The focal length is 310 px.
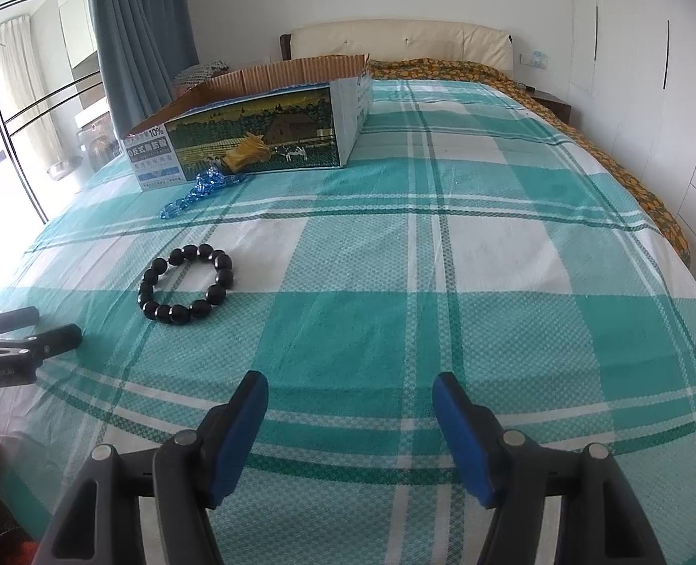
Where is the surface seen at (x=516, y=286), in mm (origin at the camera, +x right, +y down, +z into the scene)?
(95, 1, 158)

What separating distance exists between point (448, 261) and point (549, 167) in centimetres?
20.1

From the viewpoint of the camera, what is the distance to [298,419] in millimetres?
122

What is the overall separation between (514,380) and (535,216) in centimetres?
14.2

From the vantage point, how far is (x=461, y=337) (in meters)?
0.14

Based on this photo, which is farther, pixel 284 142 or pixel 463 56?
pixel 463 56

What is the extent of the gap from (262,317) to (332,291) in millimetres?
41

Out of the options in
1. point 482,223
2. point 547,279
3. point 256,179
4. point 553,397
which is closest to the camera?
point 553,397

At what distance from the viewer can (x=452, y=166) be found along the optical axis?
0.863 ft

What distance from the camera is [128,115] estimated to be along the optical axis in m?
1.30

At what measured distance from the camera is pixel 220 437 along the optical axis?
7.2 cm

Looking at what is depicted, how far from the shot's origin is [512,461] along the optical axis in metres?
0.06

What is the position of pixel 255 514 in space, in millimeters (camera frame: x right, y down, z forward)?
(-36, 90, 92)

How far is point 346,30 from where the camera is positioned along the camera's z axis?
5.525 ft

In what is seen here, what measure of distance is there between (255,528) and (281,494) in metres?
0.02

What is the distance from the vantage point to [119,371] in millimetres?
144

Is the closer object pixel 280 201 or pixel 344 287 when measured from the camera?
pixel 344 287
